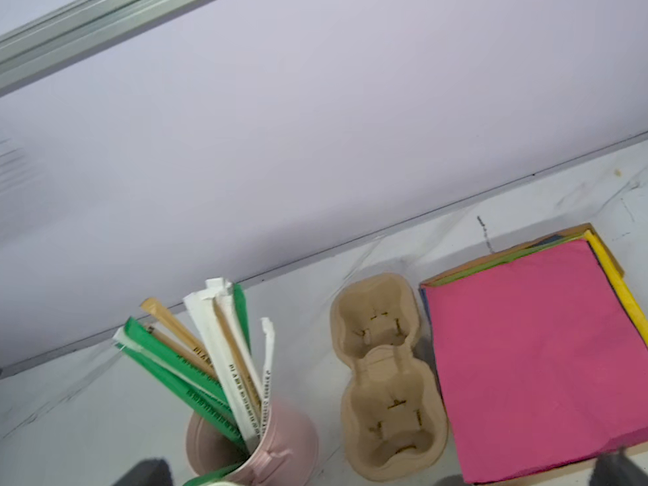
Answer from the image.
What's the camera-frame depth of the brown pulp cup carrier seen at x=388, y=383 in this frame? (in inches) 18.9
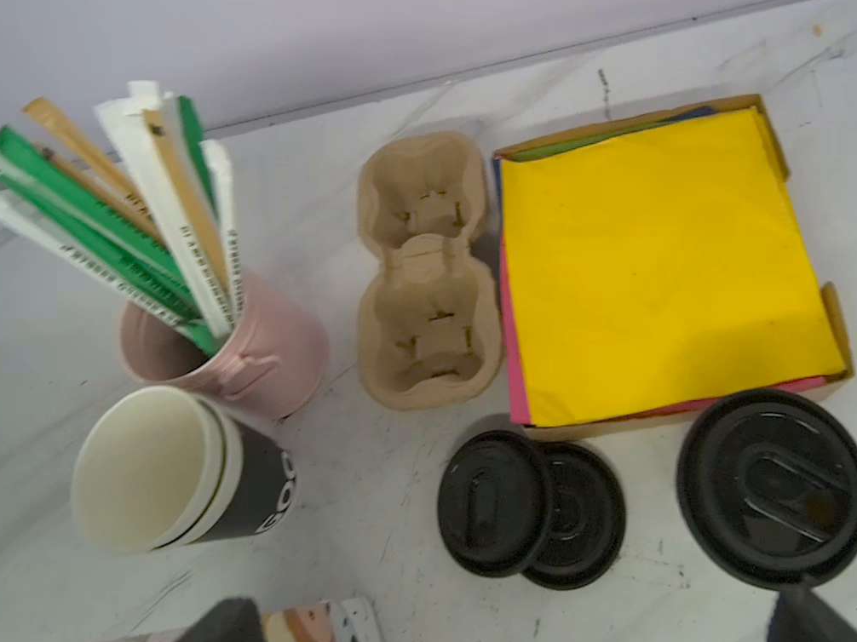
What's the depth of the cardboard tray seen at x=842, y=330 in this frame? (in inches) 14.1
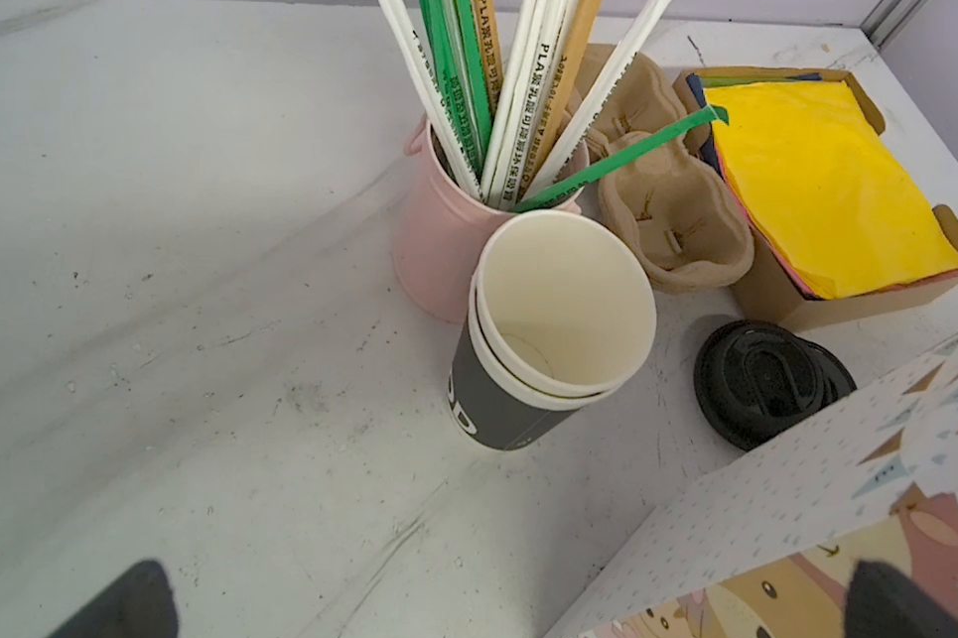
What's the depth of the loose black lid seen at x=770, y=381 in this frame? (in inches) 17.5
